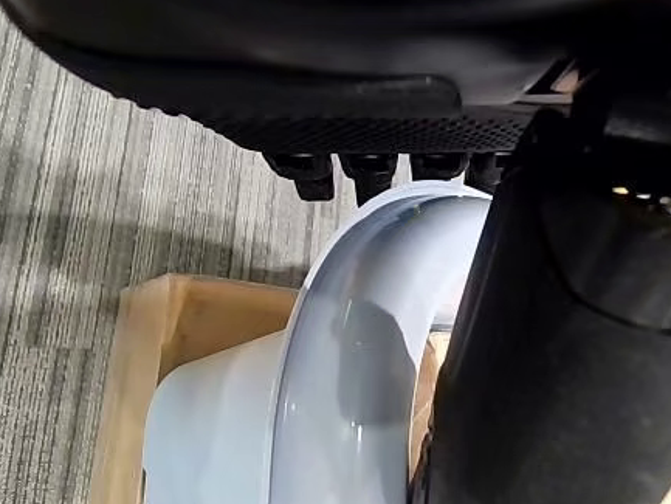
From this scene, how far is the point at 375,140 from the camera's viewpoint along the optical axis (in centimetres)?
8.4

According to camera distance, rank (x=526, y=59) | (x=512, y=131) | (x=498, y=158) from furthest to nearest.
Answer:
(x=498, y=158) → (x=512, y=131) → (x=526, y=59)

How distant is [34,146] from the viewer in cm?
51.5

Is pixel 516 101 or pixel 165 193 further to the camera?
pixel 165 193

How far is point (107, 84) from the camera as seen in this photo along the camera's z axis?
0.07m

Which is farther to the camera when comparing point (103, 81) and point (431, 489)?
point (431, 489)

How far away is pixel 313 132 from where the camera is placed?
8.3 cm

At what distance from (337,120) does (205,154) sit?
535 millimetres

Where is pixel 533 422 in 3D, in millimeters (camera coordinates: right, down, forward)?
(29, 25, 67)

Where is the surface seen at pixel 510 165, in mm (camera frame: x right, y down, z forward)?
(25, -12, 64)

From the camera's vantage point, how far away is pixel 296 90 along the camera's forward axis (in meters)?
0.06

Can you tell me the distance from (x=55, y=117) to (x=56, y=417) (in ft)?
0.97

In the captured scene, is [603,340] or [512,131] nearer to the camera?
[603,340]

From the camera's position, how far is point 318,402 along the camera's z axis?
4.77 inches

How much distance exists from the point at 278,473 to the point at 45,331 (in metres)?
0.46

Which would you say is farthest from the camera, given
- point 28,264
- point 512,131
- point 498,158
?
point 28,264

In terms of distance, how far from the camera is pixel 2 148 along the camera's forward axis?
503 mm

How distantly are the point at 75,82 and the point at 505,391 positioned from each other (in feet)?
1.91

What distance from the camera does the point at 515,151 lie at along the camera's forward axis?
0.210 ft

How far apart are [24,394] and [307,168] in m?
0.49

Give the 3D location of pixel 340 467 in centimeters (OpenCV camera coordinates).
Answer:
(0.2, 5.2, 11.7)

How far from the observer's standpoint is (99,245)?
0.53 meters
